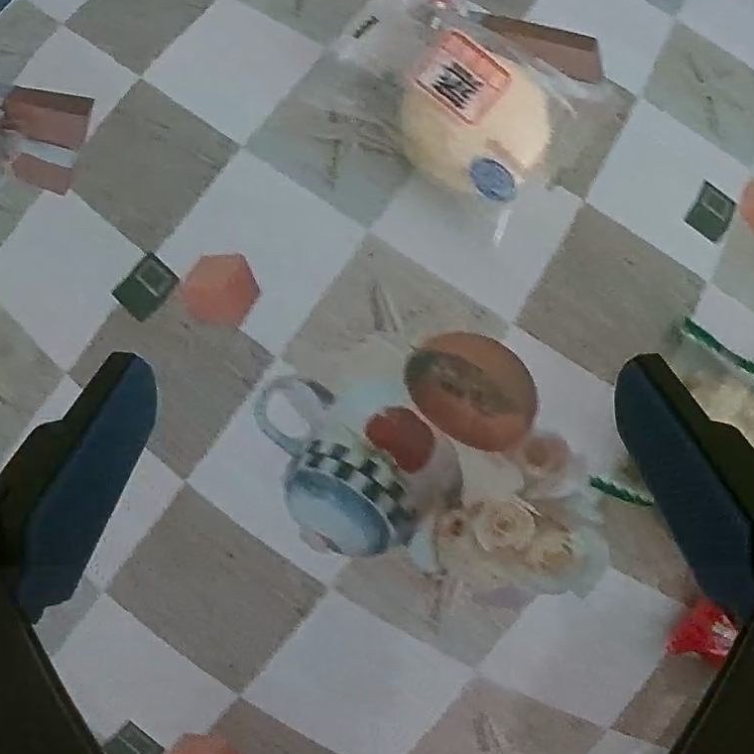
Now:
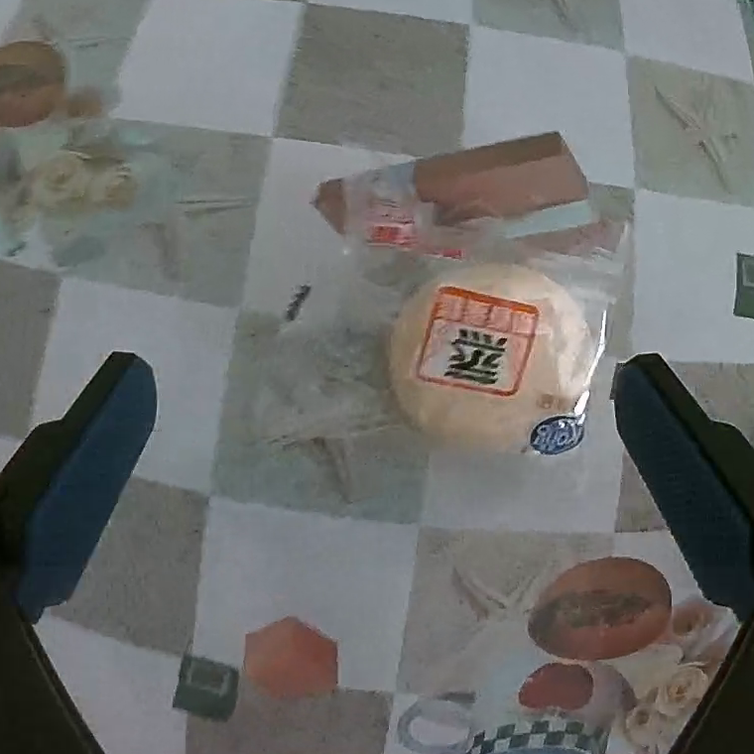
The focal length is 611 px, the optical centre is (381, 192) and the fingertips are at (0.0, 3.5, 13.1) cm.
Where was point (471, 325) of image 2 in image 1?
[462, 62]
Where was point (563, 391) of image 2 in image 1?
[509, 147]
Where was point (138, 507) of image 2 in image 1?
[186, 135]
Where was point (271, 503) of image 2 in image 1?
[278, 168]
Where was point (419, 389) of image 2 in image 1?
[412, 84]
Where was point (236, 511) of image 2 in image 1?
[252, 164]
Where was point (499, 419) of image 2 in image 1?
[456, 139]
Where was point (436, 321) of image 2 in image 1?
[440, 49]
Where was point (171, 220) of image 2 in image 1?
out of view
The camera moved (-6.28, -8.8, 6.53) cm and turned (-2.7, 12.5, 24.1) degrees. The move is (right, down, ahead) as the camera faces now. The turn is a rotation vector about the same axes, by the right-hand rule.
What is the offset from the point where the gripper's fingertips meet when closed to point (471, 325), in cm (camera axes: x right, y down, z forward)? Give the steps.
Match in image 1: (462, 62)
Lens distortion: small
With the camera's turn undone = (462, 62) rotated by (2.7, -12.5, -24.1) degrees = (265, 37)
Shift in y = 37 - 325 = -288 px
Pixels from centre = 37 - 192 = -155 px
Depth = (focal length * move down - pixels from centre * move ahead) / shift = (611 * (-8.8) - (-155) * 6.53) / (-288) = (-5376.8 - (-1012.15)) / (-288) = -4364.65 / (-288) = 15.2 cm
Right of the camera = (x - centre x) * depth / focal length = (471 - 381) * 15.2 / 611 = 2.2 cm
Down from the camera = (y - centre y) * depth / focal length = (325 - 192) * 15.2 / 611 = 3.3 cm
Offset = (right, down, depth) - fingertips = (2.2, 3.3, 15.2) - (0.0, 3.5, 13.1) = (2.2, -0.2, 2.1) cm
Between the fingers? no
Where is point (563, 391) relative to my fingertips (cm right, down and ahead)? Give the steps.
Match in image 1: (509, 147)
Lens distortion: large, but it mostly cancels out here
With the camera's turn undone = (509, 147) rotated by (2.7, -12.5, -24.1) degrees = (343, 99)
Shift in y = 99 - 391 = -292 px
Pixels from centre = 99 - 192 = -93 px
Depth = (focal length * move down - pixels from centre * move ahead) / shift = (611 * (-8.8) - (-93) * 6.53) / (-292) = (-5376.8 - (-607.29)) / (-292) = -4769.51 / (-292) = 16.3 cm
Right of the camera ≈ 5.2 cm
Down from the camera ≈ 5.7 cm
Offset = (right, down, depth) - fingertips = (5.2, 5.7, 16.3) - (0.0, 3.5, 13.1) = (5.2, 2.2, 3.2) cm
Between the fingers? no
